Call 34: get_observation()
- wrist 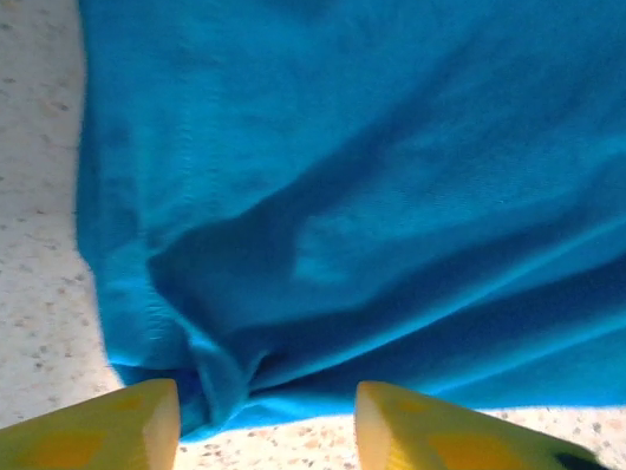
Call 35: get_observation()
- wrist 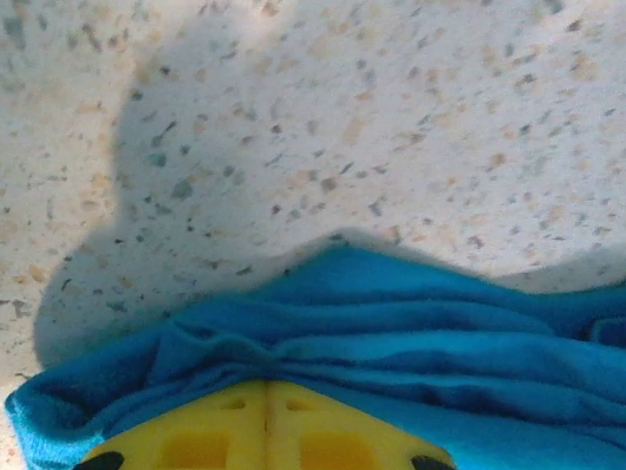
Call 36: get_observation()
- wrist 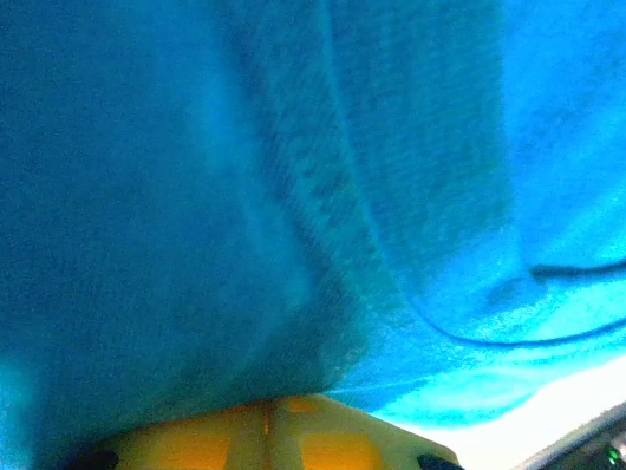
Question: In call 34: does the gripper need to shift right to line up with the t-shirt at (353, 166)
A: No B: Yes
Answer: B

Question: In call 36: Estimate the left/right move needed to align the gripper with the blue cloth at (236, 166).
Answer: Left 4 mm.

